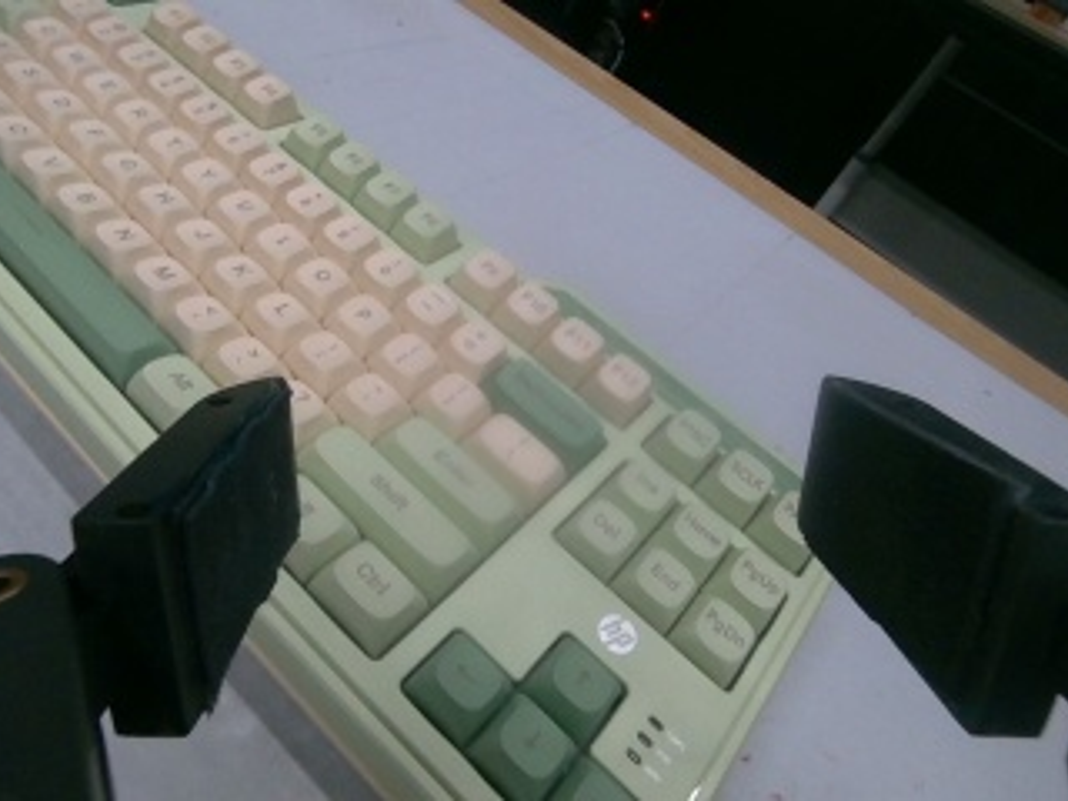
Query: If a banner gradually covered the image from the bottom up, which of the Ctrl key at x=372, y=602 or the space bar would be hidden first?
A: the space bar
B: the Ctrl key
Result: B
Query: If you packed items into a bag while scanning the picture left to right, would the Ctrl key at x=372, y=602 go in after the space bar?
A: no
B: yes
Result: B
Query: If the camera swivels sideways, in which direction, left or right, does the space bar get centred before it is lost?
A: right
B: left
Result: B
